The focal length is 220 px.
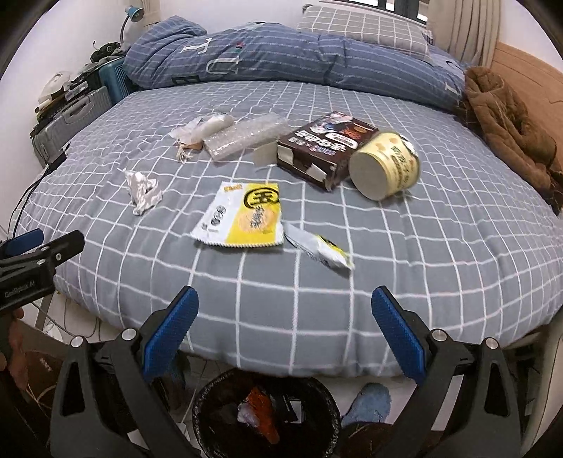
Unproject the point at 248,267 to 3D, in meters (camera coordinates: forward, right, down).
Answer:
(0.190, -0.034, 0.034)

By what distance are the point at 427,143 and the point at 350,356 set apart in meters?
0.468

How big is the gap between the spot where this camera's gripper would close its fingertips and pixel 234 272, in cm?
7.5

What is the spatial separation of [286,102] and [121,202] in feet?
1.536

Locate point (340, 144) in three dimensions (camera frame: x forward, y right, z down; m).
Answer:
(0.260, 0.070, -0.110)

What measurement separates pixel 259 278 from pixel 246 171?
0.168 meters

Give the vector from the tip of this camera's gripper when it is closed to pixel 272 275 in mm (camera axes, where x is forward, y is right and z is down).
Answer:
(58, -14, 3)

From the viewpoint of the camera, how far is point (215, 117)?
0.307 m

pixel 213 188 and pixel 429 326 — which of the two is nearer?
pixel 429 326

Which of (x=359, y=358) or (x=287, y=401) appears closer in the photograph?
(x=359, y=358)

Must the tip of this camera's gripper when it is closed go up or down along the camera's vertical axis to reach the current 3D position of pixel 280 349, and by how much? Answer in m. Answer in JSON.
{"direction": "down", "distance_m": 0.065}

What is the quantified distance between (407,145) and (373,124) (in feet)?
0.865

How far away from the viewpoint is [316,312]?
0.172 metres

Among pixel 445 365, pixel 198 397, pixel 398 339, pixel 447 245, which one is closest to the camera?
pixel 445 365

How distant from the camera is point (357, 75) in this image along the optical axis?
617 millimetres

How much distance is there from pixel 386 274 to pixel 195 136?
338mm

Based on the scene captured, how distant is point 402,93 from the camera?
64.3cm

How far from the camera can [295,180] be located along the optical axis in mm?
280

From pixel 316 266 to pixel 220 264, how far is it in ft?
0.288

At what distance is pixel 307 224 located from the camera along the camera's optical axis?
0.225m

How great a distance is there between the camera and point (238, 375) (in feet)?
1.175

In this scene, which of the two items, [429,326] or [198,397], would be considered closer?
[429,326]

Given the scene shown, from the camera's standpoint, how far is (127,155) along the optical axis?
326 millimetres

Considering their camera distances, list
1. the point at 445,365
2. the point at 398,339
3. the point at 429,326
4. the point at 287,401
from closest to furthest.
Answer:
the point at 445,365 < the point at 398,339 < the point at 429,326 < the point at 287,401

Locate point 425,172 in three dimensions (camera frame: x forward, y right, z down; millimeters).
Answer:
(319, 245, -102)

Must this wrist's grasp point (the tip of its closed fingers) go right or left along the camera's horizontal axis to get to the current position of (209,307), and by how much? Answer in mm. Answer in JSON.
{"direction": "left", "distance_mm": 69}

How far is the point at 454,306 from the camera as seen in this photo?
17.3cm
